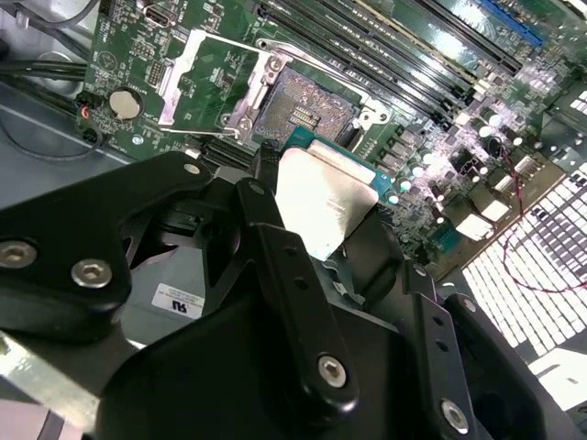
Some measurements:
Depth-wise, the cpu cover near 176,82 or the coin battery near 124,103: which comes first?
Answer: Should be the cpu cover.
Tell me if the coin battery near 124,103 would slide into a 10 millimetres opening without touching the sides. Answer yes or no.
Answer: no
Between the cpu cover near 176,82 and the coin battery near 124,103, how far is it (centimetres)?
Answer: Roughly 7.4 centimetres in a straight line.
